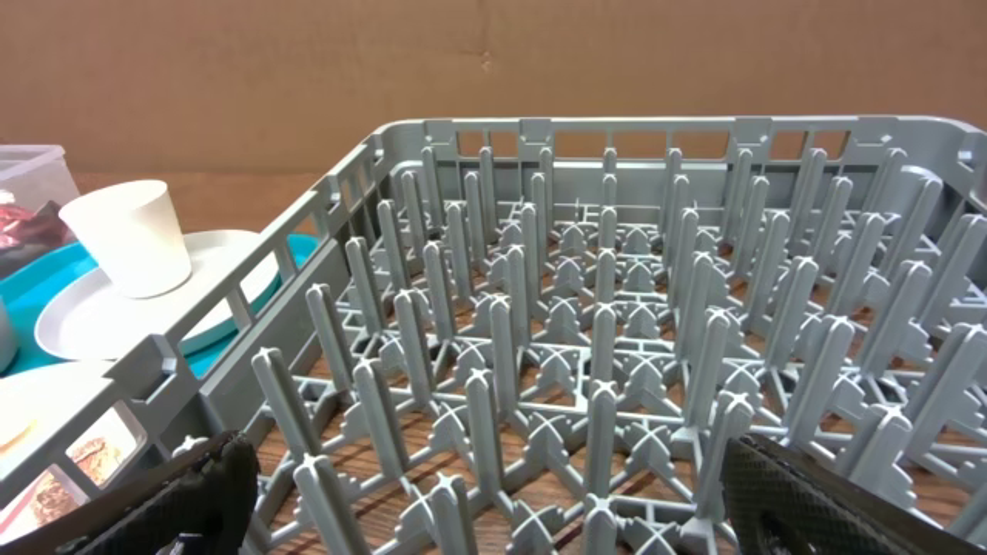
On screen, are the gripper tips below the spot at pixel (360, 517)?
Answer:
No.
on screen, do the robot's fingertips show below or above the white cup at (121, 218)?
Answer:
Below.
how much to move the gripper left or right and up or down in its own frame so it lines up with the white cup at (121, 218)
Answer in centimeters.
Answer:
Left 29.1 centimeters; down 5.0 centimeters.
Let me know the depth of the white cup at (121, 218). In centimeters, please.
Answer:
About 38.9 centimeters.
